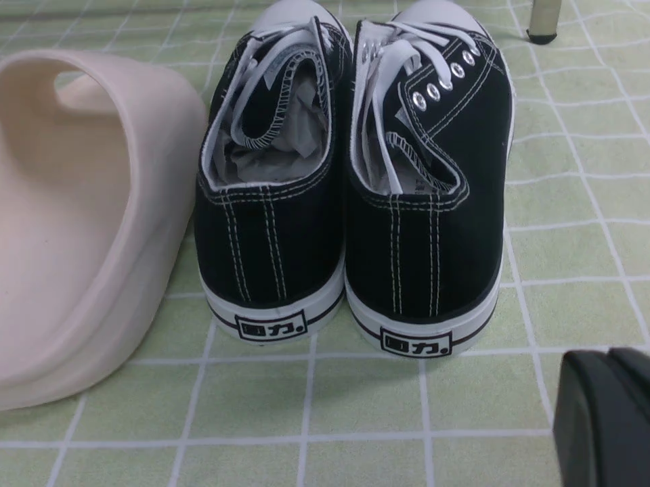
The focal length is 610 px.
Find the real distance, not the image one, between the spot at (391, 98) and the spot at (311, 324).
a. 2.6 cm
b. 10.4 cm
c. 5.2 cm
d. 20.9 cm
b

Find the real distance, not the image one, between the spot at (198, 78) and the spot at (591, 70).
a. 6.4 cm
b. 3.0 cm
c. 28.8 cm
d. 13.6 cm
c

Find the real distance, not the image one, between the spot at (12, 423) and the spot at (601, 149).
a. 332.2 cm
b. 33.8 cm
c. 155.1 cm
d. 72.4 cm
b

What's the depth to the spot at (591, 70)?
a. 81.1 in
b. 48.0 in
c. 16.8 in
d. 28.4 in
c

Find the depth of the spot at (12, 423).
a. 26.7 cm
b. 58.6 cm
a

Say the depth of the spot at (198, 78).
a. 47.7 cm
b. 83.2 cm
a

